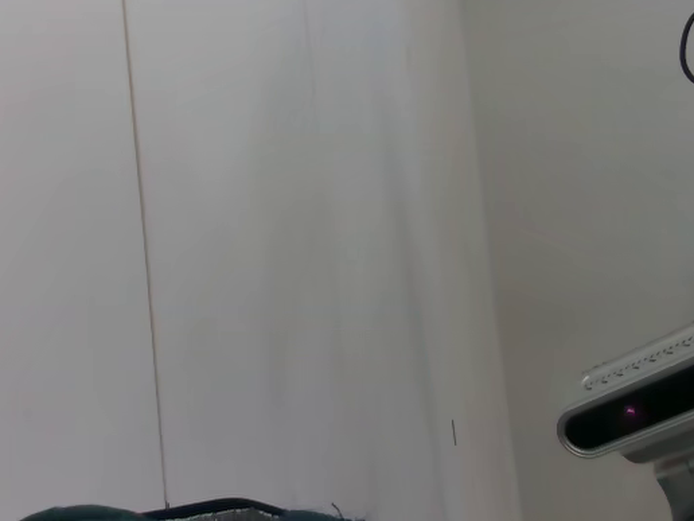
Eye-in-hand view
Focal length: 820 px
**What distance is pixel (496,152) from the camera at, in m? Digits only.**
1.716

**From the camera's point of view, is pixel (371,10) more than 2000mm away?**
No.

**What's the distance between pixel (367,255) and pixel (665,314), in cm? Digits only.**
73.5

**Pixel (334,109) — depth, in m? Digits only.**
1.060

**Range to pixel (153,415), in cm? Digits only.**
65.2

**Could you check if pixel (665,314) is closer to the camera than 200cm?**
Yes.

